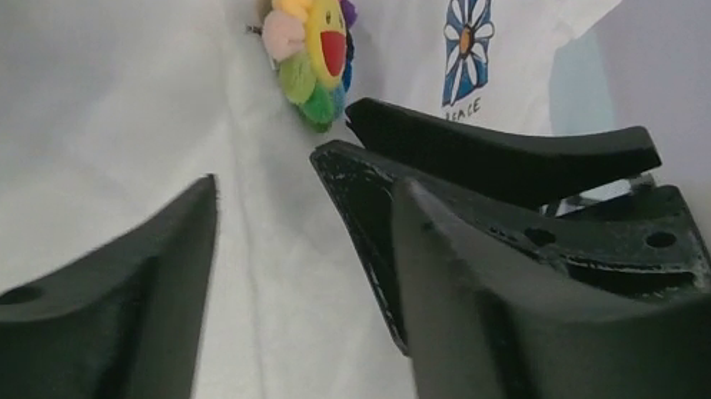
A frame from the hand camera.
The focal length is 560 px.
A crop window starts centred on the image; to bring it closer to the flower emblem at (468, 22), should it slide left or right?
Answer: Right.
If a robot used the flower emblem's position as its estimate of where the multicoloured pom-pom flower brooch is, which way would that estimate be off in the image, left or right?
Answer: Right.
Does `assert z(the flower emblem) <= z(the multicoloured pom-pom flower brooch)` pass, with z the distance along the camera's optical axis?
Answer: No.
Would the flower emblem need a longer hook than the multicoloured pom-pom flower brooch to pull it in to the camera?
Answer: Yes.
